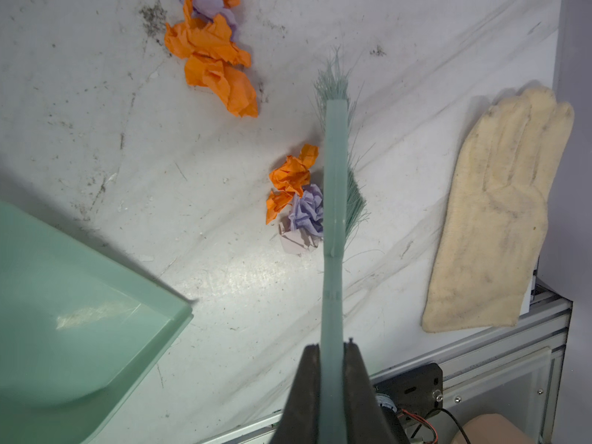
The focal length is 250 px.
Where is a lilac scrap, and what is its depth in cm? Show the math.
Position in the image: (307, 213)
Edge pixels: (305, 230), (306, 186)
Apparent size = sqrt((306 - 305)^2 + (230 - 186)^2) = 44 px
True size: about 3.6 cm
Depth = focal length * true size / apparent size = 250 * 3.6 / 44 = 20.5 cm
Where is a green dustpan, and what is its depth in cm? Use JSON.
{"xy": [80, 324], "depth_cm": 18.5}
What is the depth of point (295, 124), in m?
0.197
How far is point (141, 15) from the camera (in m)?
0.157
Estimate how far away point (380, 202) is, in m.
0.233
